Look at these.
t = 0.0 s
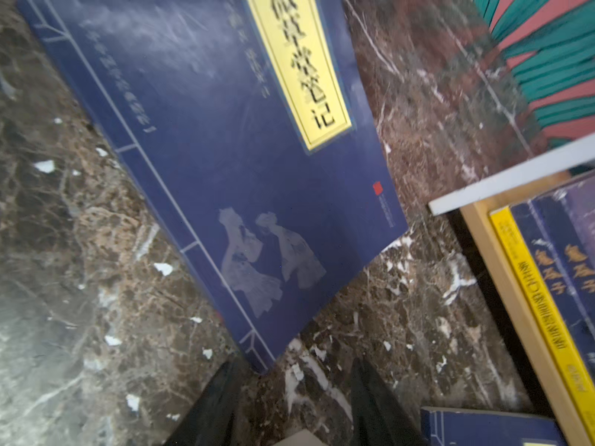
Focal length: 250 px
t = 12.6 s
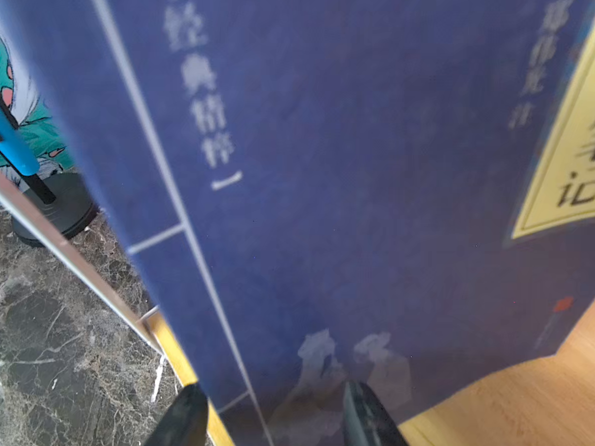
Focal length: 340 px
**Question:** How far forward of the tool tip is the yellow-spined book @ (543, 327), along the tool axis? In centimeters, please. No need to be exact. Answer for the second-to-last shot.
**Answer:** Around 7 cm.

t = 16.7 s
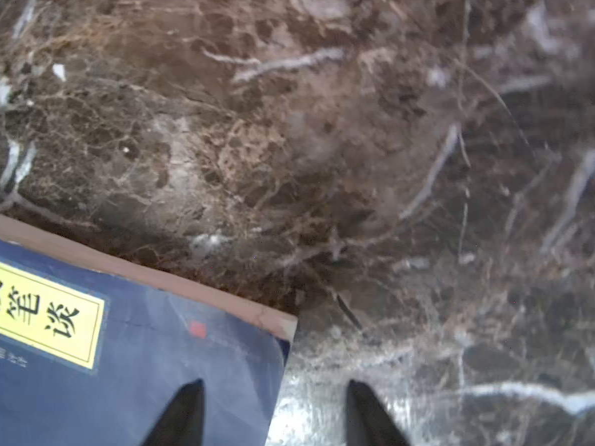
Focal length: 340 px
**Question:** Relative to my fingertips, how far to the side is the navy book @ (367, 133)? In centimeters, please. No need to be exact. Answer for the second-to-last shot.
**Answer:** 2 cm to the right.

